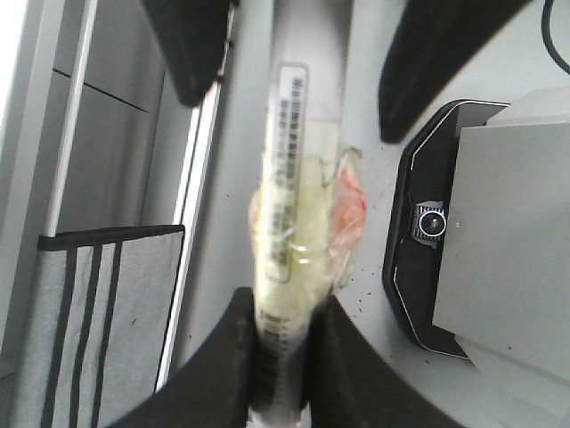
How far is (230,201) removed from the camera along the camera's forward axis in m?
1.079

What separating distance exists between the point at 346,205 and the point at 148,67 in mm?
967

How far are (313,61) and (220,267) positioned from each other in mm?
1034

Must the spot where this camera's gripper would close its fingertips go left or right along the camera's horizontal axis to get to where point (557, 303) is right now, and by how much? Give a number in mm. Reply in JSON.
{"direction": "right", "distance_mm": 325}

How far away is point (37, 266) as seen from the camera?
363mm

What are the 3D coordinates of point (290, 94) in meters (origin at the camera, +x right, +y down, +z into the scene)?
(0.001, -0.017, 0.075)

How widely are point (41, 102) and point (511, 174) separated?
1.986 feet

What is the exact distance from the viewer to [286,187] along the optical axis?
81mm

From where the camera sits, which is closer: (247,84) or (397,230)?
(397,230)

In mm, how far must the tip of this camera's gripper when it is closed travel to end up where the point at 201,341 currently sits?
1035

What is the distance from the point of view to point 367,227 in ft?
3.367

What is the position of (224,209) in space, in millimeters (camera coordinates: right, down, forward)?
(-149, 34, 1081)

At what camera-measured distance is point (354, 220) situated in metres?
0.099

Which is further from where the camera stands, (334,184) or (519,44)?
(519,44)

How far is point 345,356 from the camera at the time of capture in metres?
0.081

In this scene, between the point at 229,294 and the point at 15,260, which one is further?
the point at 229,294

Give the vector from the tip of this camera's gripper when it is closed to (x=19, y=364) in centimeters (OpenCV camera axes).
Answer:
(-21.5, 10.3, 24.2)

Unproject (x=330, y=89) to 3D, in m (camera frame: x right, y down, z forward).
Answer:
(0.008, -0.019, 0.077)

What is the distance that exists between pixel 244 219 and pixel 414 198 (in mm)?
406

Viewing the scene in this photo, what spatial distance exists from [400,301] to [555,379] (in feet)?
1.353

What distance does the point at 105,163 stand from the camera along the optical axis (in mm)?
850

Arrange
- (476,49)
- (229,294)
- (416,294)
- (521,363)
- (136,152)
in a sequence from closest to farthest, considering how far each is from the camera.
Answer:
1. (476,49)
2. (521,363)
3. (416,294)
4. (136,152)
5. (229,294)

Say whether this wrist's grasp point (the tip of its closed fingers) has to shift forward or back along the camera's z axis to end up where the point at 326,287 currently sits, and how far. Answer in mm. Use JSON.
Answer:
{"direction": "back", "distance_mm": 23}

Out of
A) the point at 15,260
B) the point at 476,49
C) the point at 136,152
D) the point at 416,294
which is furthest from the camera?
the point at 136,152

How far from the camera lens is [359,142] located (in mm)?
1037

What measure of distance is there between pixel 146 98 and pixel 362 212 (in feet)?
3.156

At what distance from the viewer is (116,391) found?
20.30 inches
